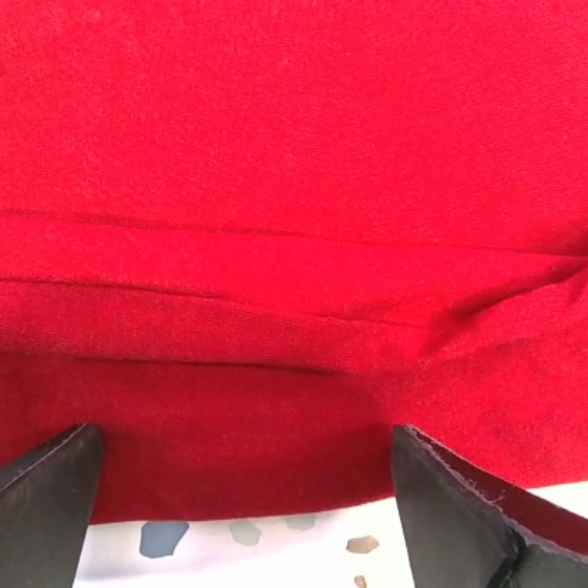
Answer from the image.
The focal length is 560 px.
Question: By how much should the gripper move forward to bring its tips level with the red cloth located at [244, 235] in centimeters?
Answer: 4.2 centimetres

